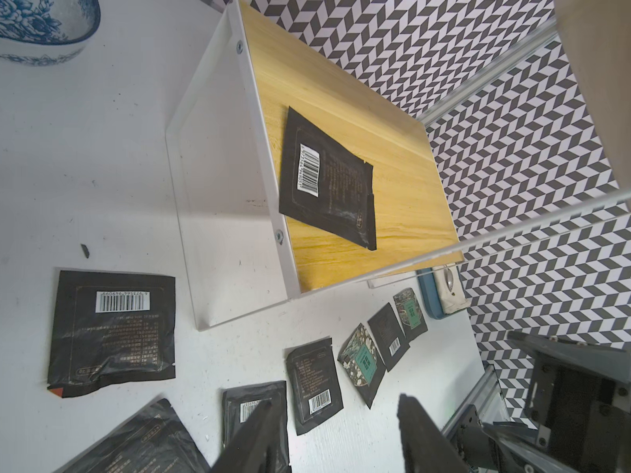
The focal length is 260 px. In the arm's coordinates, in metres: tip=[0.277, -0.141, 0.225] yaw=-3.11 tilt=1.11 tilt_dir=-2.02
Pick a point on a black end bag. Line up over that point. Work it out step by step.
Black end bag: pixel (114, 311)
Where the gripper would land: (163, 392)
Error right in the image: about -0.052 m
Error up in the image: about 0.059 m
Image right, in the arm's axes = (cos(yaw), sin(yaw)) = (cos(-3.11), sin(-3.11)) = (-1.000, -0.032)
Image up, in the arm's axes = (-sin(yaw), cos(yaw)) = (0.032, -1.000)
Move = error right * image right + error up * image up = -0.052 * (-1.000, -0.032) + 0.059 * (0.032, -1.000) = (0.054, -0.057) m
New position = tip + move = (0.277, -0.141) + (0.054, -0.057) = (0.331, -0.198) m
Distance to move = sqrt(0.054^2 + (-0.057)^2) = 0.079 m
Already lined up (within 0.02 m)? 0.079 >= 0.02, so no
